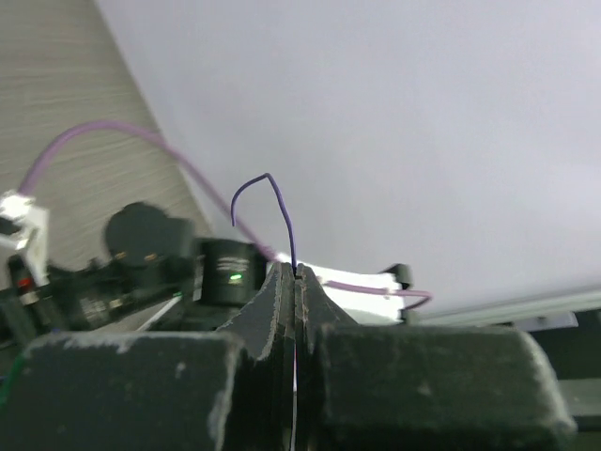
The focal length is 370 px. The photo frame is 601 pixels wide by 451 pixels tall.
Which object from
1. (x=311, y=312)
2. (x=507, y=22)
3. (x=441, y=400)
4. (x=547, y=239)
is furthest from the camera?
(x=547, y=239)

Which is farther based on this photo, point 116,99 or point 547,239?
point 116,99

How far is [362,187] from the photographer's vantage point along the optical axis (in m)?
0.710

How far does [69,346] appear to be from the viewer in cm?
3.3

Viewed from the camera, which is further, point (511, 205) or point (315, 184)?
point (315, 184)

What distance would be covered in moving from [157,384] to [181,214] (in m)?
0.757

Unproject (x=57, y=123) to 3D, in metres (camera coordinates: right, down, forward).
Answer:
(-0.381, -0.162, 0.570)

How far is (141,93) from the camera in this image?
2.451 feet

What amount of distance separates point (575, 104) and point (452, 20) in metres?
0.225

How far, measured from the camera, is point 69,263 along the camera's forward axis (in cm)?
52.5

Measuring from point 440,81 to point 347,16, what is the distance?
0.622 ft

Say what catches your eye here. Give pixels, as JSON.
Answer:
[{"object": "thin purple wire", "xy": [269, 178]}]

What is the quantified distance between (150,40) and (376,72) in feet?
1.535

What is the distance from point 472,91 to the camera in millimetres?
589

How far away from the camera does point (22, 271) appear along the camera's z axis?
304 millimetres

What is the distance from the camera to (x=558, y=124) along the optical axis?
0.563 meters

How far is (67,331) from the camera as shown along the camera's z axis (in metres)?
0.306

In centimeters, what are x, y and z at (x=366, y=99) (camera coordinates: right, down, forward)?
(11.5, -22.7, 65.0)
